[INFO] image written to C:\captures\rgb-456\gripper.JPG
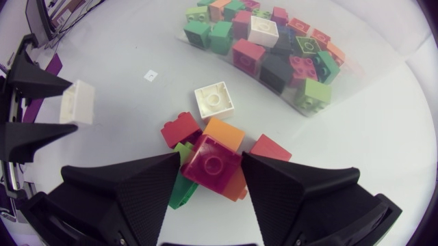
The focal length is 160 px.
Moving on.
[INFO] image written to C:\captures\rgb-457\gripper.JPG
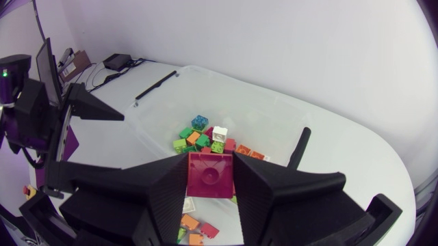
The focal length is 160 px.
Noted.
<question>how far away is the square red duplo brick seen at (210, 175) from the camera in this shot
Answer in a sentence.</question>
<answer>It's roughly 9.6 cm from the lens.</answer>
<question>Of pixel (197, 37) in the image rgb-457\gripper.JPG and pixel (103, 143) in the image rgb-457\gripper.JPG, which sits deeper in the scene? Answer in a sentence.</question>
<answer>Pixel (197, 37) in the image rgb-457\gripper.JPG is further away.</answer>
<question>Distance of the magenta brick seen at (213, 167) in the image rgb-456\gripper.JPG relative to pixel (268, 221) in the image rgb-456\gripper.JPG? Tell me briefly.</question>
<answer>About 5.1 cm, straight-line.</answer>
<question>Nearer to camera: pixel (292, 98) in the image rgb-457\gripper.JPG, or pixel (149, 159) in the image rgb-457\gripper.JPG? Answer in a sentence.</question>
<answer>Pixel (149, 159) in the image rgb-457\gripper.JPG is the nearer one.</answer>
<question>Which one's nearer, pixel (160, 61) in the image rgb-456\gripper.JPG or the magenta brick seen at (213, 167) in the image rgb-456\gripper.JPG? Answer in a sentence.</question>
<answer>The magenta brick seen at (213, 167) in the image rgb-456\gripper.JPG is closer to the camera.</answer>
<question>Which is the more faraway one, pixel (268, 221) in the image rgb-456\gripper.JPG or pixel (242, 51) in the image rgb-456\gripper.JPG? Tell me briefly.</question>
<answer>Pixel (242, 51) in the image rgb-456\gripper.JPG, I'd say.</answer>
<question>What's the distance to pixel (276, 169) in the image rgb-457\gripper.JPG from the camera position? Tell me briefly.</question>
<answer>Maybe 6.0 cm.</answer>
